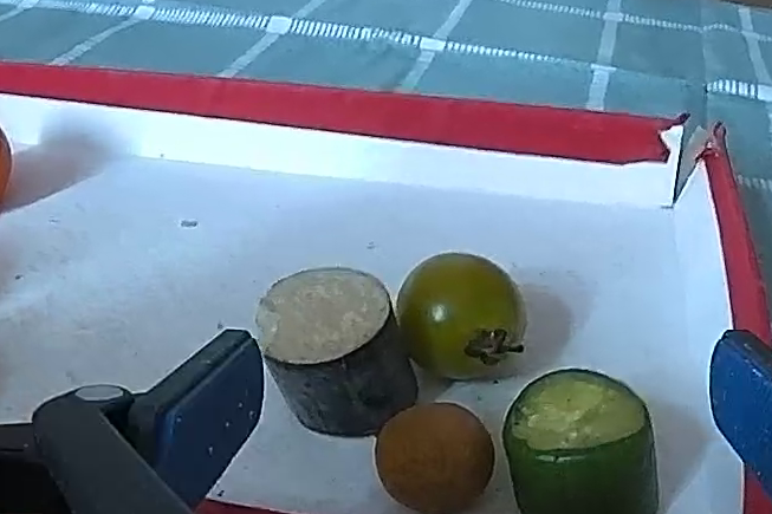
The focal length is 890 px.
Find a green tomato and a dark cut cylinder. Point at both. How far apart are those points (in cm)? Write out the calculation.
Green tomato: pixel (460, 308), depth ≈ 21.9 cm
Dark cut cylinder: pixel (329, 336), depth ≈ 19.9 cm
Gap in the image plane ≈ 3.0 cm
Depth gap = 21.9 - 19.9 = 2.0 cm
Straight-line distance = √(gap in the image plane² + depth gap²) = √(3.0² + 2.0²) = 3.6 cm
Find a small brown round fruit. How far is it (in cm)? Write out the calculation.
Location: (434, 459)
Edges: (375, 460), (493, 460)
Span in the image = 493 - 375 = 118 px
Physical span ≈ 2.6 cm
Distance = focal length × physical span / span in the image = 890 × 2.6 / 118 = 19.6 cm
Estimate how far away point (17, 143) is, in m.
0.329
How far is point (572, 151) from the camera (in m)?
0.317
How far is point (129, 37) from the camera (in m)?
0.457
